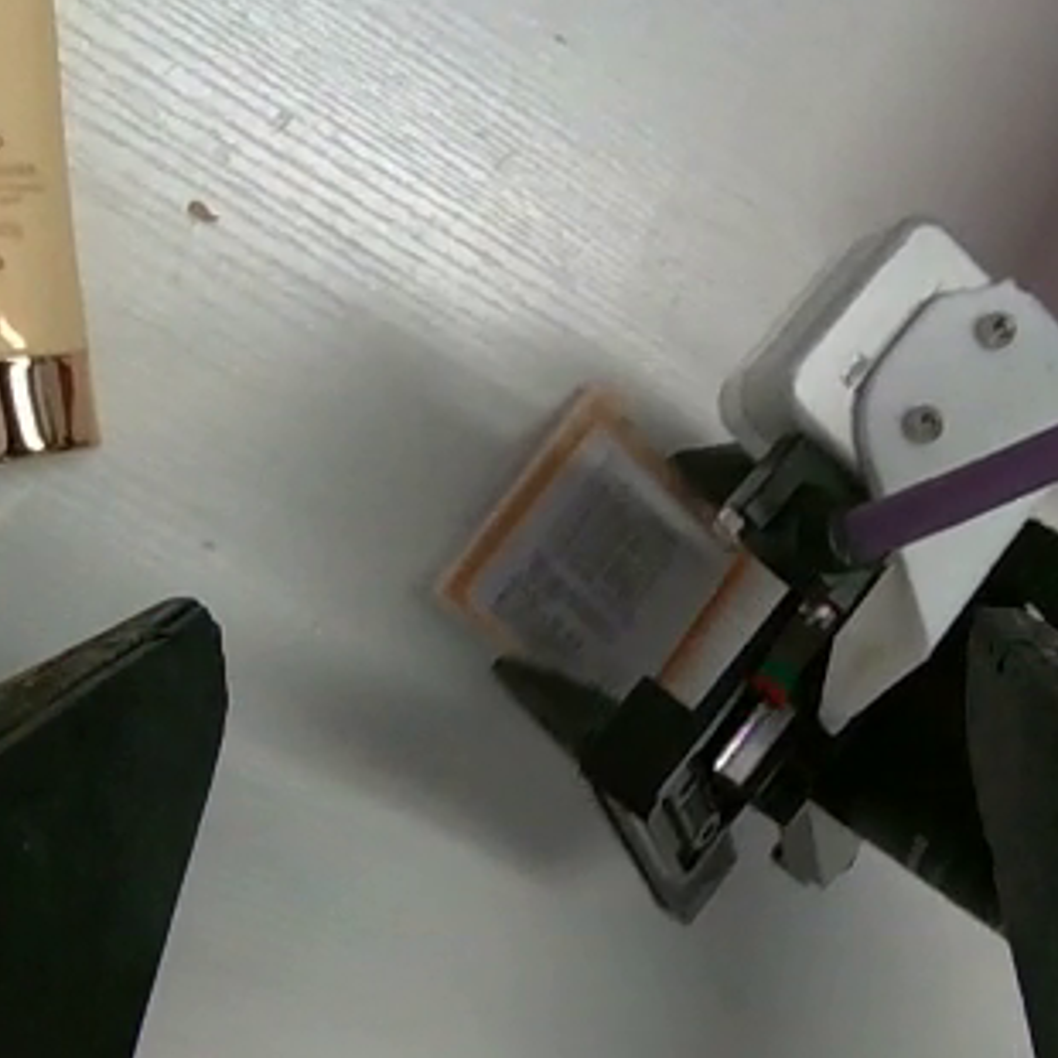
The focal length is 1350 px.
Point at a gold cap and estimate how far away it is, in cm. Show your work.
Location: (22, 404)
Edge pixels: (4, 359), (18, 454)
Size in pixels = √((18 − 4)² + (454 − 359)²) = 96 px
Actual size ≈ 2.0 cm
Depth = focal length × actual size ÷ size in pixels = 1350 × 2.0 ÷ 96 = 28.1 cm
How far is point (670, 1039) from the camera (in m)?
0.397
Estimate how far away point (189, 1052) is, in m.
0.338
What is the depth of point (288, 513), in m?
0.332
